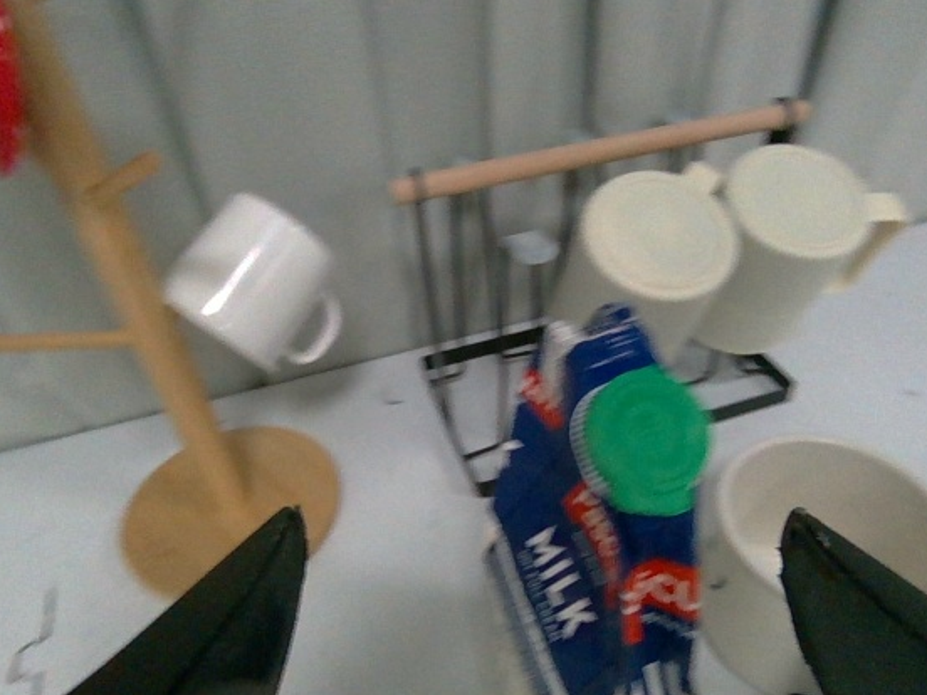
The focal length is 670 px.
If a divider is placed between the green cap at [645, 425] and the wooden mug tree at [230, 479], on which side of it in the image does the wooden mug tree end up, right or left?
[a] left
[b] right
=> a
Would nudging the green cap at [645, 425] rightward in the camera's view give it more room from the cup?
[a] yes
[b] no
=> a
Does `assert z(the wooden mug tree) >= z(the green cap at [645, 425])` pass, with z the distance along the camera's optical axis?
[a] no
[b] yes
=> b
If a short strip of tape had to go all the way around its width, which is it less likely to reach around, the cup or the green cap at [645, 425]?
[a] the cup
[b] the green cap
=> a
Which would hide a larger part of the camera image when carried close to the lens, the cup or the green cap at [645, 425]?
[a] the cup
[b] the green cap
=> a
Is a right pan the correct fix for the cup being off-centre?
[a] no
[b] yes
=> a
